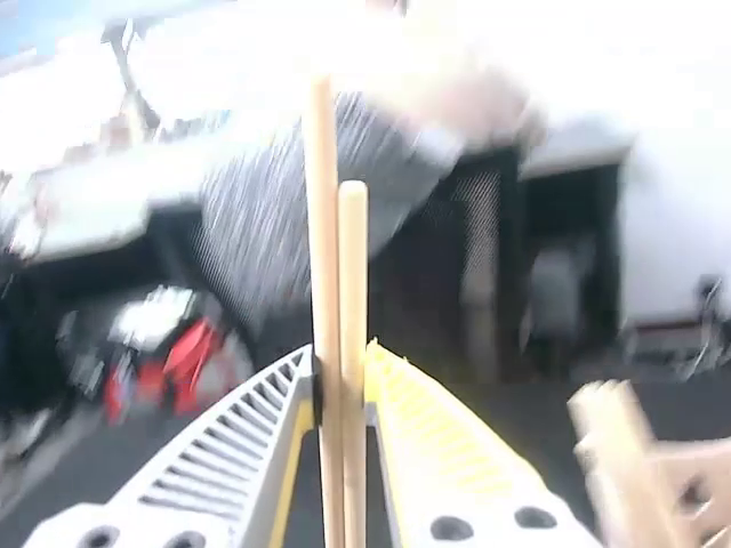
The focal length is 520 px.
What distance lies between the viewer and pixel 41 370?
3.899 feet

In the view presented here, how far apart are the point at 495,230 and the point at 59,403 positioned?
1.114m

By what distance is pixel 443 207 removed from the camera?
0.552m

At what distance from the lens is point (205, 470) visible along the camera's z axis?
86 millimetres

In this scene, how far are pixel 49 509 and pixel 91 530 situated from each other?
567 mm

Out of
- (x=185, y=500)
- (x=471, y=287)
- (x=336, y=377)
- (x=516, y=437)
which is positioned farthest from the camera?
(x=471, y=287)

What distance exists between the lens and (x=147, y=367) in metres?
1.003

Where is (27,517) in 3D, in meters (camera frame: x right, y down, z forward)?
(-0.326, 0.251, 0.519)

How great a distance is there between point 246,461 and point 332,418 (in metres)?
0.044

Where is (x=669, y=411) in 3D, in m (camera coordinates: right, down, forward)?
(0.290, 0.132, 0.477)

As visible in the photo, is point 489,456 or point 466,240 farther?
point 466,240

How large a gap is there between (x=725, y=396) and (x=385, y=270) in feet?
1.121

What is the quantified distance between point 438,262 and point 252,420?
494 millimetres

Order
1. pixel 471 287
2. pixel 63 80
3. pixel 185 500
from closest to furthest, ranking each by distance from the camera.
pixel 185 500, pixel 471 287, pixel 63 80

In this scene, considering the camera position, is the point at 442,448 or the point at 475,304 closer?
the point at 442,448

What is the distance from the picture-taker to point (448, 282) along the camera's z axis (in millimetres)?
592

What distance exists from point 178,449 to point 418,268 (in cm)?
50.1

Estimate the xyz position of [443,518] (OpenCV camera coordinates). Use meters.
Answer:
(0.013, 0.037, 0.076)

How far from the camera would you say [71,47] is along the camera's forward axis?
1432 mm

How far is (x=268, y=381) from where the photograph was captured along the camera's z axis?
11.7 cm

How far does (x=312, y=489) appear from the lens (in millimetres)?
476

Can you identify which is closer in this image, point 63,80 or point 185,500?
point 185,500

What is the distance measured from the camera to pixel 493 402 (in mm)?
543
